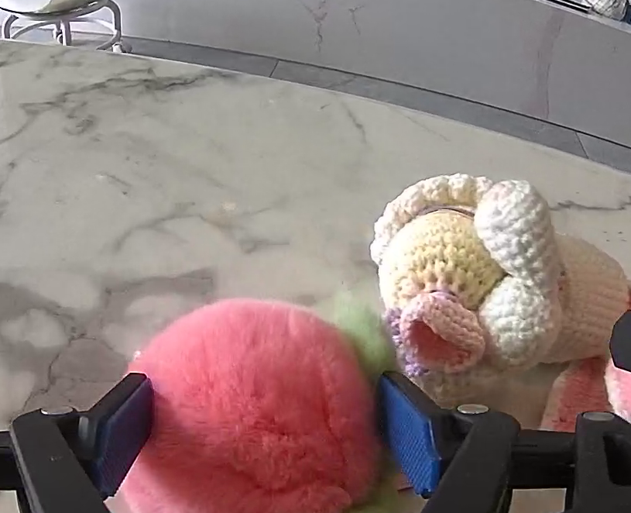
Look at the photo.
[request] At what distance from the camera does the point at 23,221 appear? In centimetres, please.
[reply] Roughly 26.7 cm.
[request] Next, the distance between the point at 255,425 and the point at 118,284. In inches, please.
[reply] Roughly 5.5 in.
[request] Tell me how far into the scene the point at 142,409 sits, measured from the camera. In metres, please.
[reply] Roughly 0.129 m.
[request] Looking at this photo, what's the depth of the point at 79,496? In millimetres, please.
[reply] Roughly 71 mm.
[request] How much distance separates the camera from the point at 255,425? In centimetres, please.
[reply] Roughly 13.2 cm.
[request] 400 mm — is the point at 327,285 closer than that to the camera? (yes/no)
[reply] Yes.
